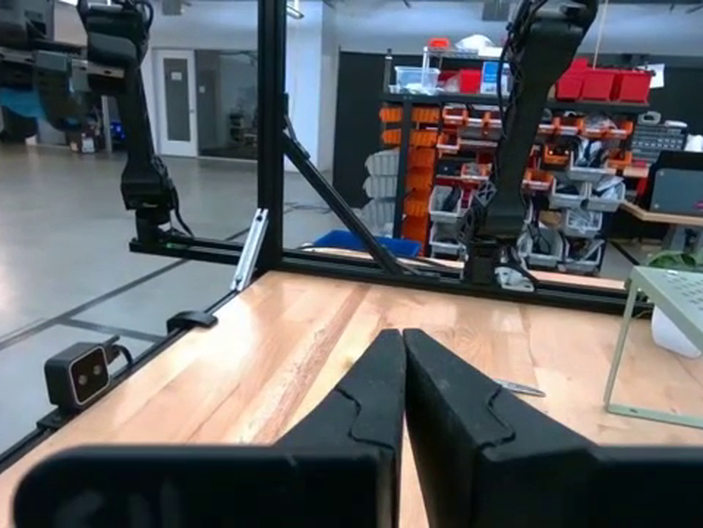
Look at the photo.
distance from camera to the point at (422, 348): 9.2 centimeters
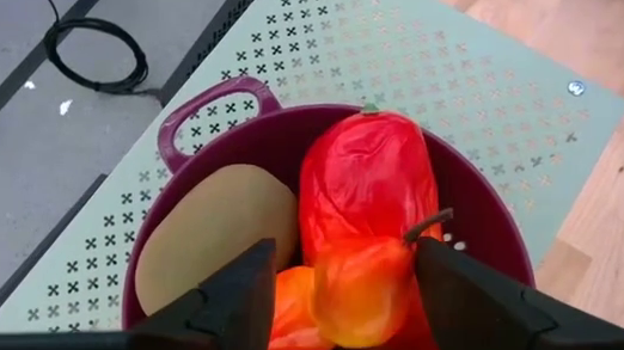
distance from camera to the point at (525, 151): 21.6 centimeters
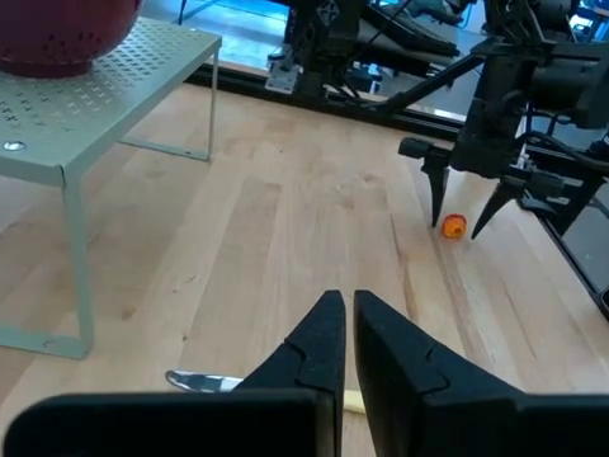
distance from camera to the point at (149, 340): 30.6 centimeters
